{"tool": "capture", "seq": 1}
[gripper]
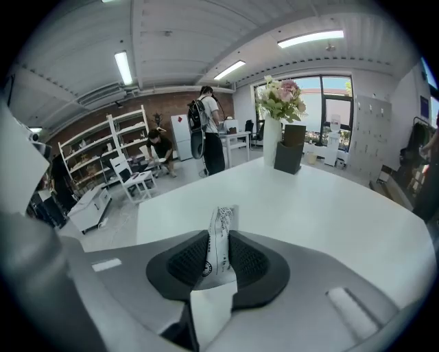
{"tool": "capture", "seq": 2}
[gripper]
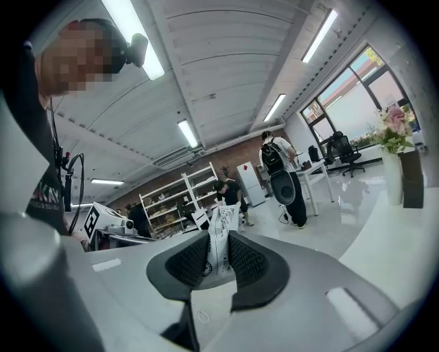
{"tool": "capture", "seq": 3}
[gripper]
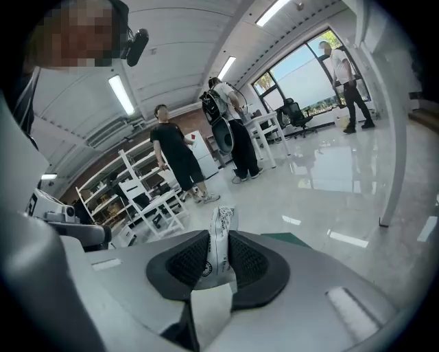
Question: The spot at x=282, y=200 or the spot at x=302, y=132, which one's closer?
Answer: The spot at x=282, y=200

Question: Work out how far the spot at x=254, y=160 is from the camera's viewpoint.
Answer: 137.4 cm

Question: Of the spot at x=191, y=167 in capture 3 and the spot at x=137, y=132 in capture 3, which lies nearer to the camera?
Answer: The spot at x=191, y=167 in capture 3

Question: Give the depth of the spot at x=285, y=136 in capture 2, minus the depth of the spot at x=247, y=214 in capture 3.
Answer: 319.1 cm

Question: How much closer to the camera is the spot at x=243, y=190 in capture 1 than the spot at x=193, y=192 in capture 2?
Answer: 307.3 cm

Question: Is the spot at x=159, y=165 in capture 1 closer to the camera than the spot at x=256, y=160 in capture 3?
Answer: No

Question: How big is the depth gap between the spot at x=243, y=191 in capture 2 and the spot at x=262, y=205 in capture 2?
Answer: 75.4 cm

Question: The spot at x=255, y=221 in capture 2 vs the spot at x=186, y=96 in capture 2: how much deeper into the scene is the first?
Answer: 91.2 cm

